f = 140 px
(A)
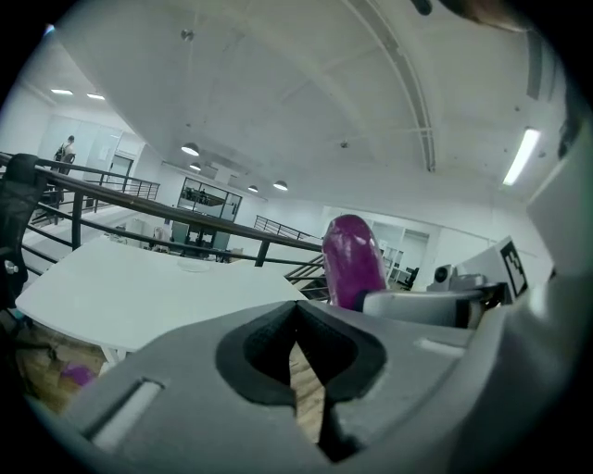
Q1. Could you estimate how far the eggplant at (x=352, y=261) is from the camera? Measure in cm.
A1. 10

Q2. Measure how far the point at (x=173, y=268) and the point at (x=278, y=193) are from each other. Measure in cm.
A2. 682

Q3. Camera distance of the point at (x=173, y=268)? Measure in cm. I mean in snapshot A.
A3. 55

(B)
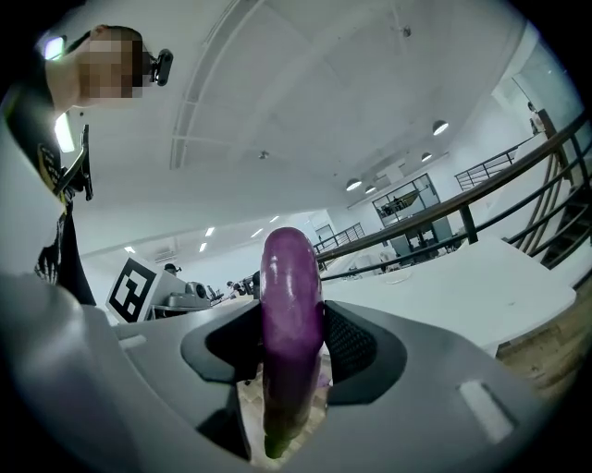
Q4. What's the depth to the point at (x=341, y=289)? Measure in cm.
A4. 91

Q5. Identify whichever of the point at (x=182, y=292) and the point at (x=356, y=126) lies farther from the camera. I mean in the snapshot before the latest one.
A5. point at (x=356, y=126)

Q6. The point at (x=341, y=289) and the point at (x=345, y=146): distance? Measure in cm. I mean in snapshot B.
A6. 445

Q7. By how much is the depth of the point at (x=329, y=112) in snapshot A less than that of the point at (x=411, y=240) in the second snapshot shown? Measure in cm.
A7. 403

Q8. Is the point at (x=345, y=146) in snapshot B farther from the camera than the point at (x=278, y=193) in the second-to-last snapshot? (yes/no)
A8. no

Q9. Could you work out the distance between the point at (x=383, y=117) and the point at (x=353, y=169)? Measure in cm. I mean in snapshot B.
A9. 242

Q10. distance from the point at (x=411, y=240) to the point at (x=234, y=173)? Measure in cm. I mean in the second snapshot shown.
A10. 868

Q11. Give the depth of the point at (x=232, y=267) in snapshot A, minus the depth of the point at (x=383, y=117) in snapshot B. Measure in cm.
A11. -207

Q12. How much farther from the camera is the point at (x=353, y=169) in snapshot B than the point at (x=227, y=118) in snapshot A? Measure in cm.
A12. 225

